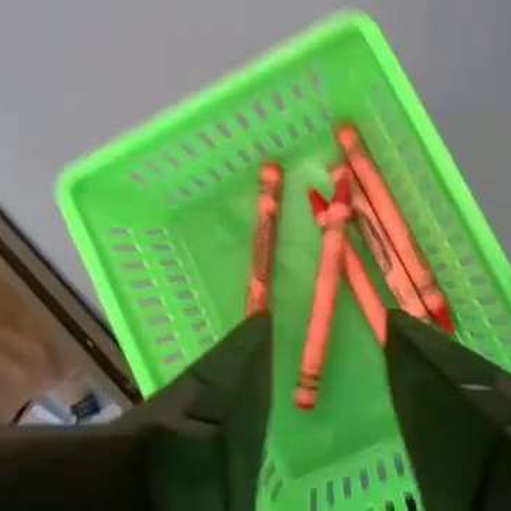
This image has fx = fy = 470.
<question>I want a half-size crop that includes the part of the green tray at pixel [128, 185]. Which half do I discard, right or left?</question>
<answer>right</answer>
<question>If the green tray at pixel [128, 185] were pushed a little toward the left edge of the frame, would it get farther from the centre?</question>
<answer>yes</answer>
